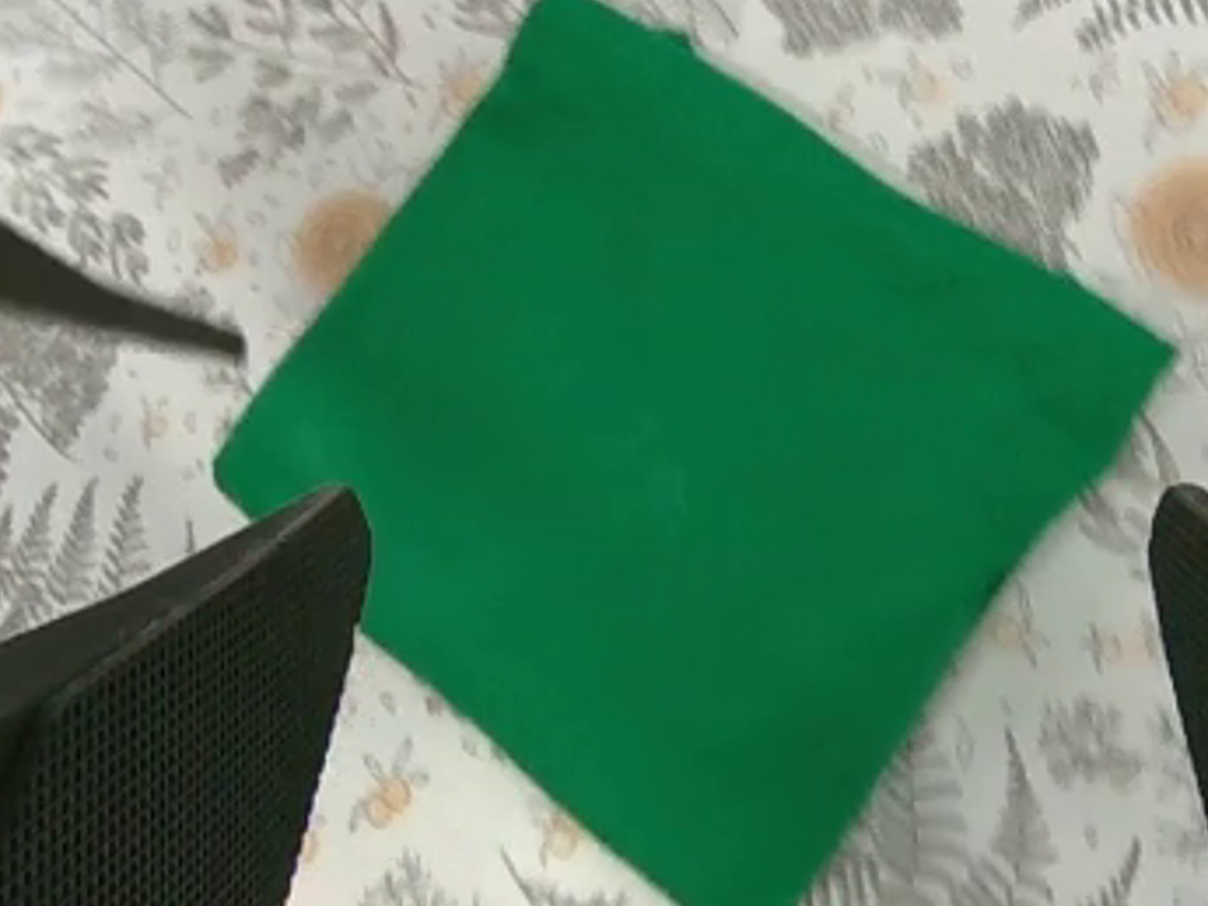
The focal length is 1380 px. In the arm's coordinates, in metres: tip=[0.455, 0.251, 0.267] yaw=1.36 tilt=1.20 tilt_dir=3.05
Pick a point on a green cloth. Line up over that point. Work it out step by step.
Green cloth: at (702, 428)
Where the gripper would land: (1032, 678)
Error right in the image: about -0.089 m
Error up in the image: about 0.072 m
Image right, in the arm's axes = (cos(yaw), sin(yaw)) = (cos(1.36), sin(1.36)) = (0.209, 0.978)
Image up, in the arm's axes = (-sin(yaw), cos(yaw)) = (-0.978, 0.209)
Move = error right * image right + error up * image up = -0.089 * (0.209, 0.978) + 0.072 * (-0.978, 0.209) = (-0.089, -0.072) m
Target = tip + move = (0.455, 0.251) + (-0.089, -0.072) = (0.366, 0.179) m
Distance to move = sqrt((-0.089)^2 + (-0.072)^2) = 0.114 m
Lined up to begin with (within 0.02 m)? 0.114 >= 0.02, so no
